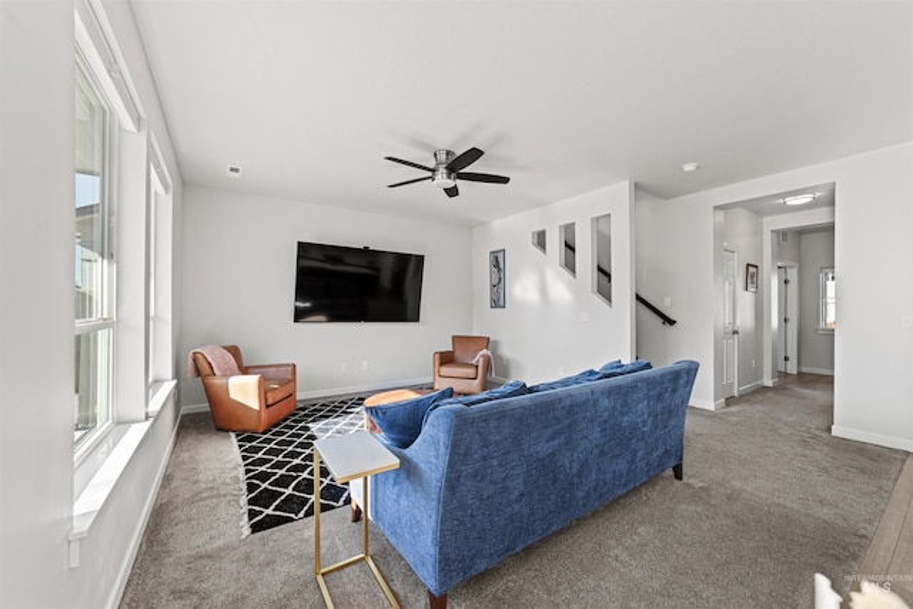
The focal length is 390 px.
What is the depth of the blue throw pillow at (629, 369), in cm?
253.7
